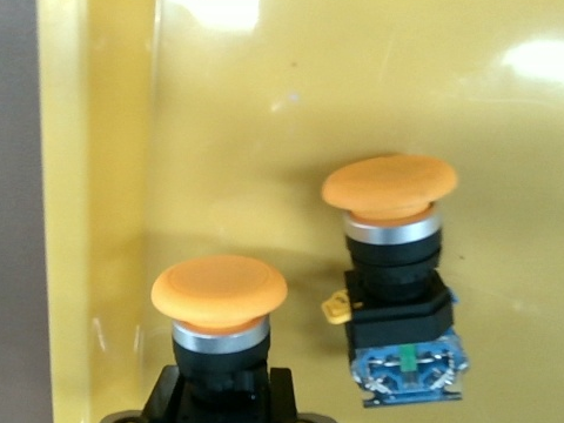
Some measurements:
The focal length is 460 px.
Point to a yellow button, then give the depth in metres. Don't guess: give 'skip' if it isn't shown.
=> (219, 296), 0.138 meters
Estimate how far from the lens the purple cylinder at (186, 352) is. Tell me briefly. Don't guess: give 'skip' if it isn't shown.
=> skip
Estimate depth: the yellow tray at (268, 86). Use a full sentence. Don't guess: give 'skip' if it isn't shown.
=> The camera is separated from the yellow tray at (268, 86) by 0.153 meters.
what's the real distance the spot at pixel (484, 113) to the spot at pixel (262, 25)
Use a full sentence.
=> Measured point to point, the spot at pixel (484, 113) and the spot at pixel (262, 25) are 0.078 meters apart.
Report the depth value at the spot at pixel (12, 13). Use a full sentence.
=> Looking through the camera, the spot at pixel (12, 13) is about 0.151 meters away.
